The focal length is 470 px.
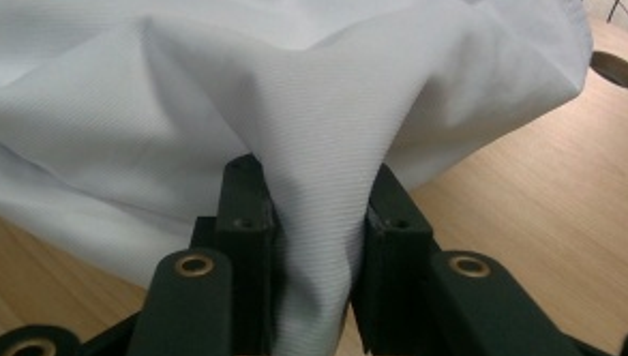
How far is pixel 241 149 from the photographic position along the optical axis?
0.097m

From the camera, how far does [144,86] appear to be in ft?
0.315

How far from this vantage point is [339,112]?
87mm

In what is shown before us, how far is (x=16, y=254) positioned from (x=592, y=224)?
0.292 meters

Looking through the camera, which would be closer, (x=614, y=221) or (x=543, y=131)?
(x=614, y=221)

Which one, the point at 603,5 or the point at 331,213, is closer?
the point at 331,213

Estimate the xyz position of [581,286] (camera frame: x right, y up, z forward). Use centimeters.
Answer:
(13.1, -5.3, 24.6)

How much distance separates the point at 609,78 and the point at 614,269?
204 mm

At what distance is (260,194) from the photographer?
0.084m

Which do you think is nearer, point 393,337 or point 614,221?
point 393,337

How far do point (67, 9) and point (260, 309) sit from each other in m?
0.080

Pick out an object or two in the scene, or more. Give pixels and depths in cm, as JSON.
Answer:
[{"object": "cloth", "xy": [185, 37], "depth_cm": 9.4}]

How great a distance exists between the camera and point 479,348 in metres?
0.057

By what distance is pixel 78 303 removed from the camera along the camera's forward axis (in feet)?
0.559

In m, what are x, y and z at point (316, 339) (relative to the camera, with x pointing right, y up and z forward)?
(0.000, -0.027, 0.078)

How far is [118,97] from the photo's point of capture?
3.68 inches

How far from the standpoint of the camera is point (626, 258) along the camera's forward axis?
0.267m

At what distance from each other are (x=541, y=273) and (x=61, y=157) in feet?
0.749
